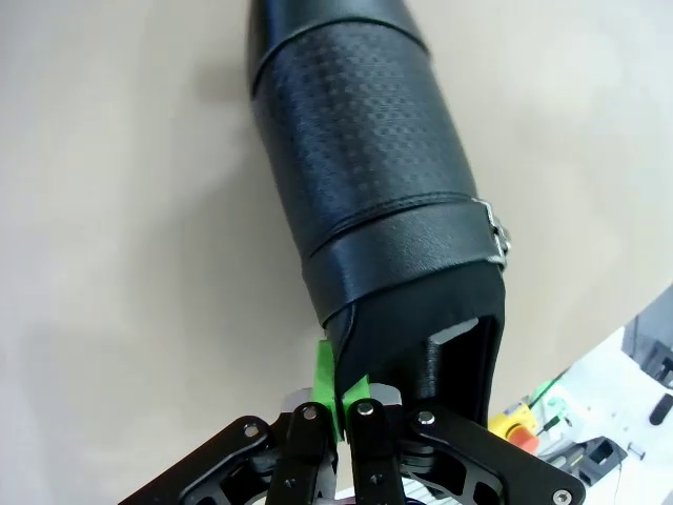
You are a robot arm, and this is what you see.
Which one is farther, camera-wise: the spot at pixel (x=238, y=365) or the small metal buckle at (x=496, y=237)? the spot at pixel (x=238, y=365)
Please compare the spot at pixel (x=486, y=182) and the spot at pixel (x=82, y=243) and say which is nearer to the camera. the spot at pixel (x=82, y=243)
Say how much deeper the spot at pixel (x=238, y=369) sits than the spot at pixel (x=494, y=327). 11.2 centimetres
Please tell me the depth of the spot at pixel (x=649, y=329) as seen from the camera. 184.9 centimetres
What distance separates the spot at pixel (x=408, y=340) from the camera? 11.9 centimetres
